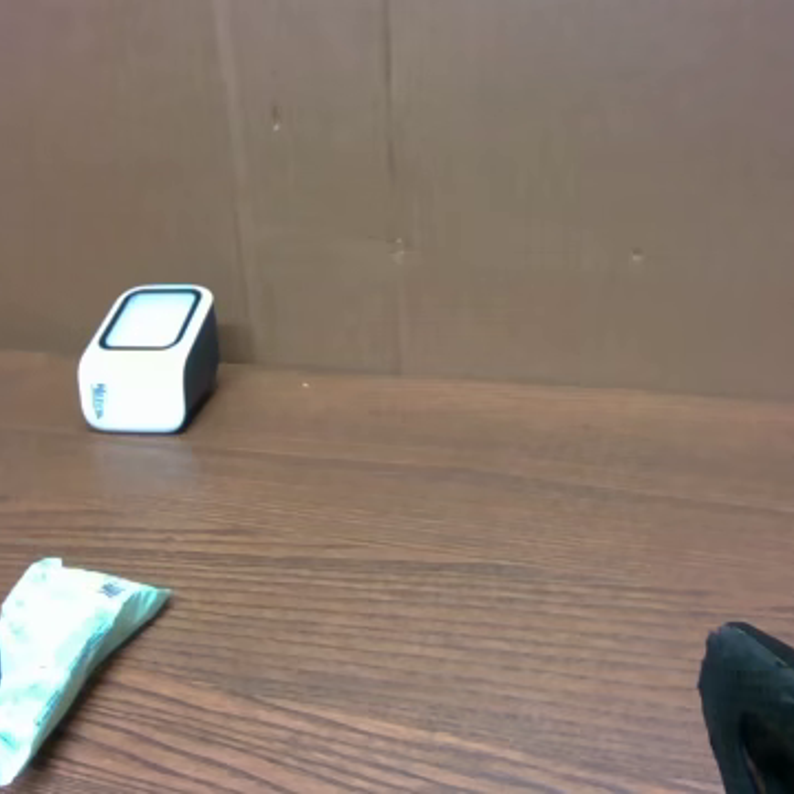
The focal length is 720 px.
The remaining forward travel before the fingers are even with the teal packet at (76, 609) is 8 in.
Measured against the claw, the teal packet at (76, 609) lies left.
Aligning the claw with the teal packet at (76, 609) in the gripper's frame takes 6 in left and 7 in down.
